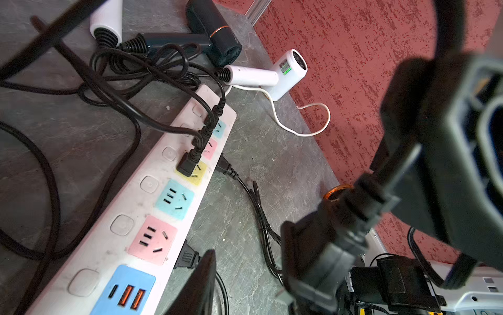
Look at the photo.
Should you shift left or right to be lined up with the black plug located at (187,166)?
Left.
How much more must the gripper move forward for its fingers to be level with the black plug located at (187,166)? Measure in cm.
12.4 centimeters.
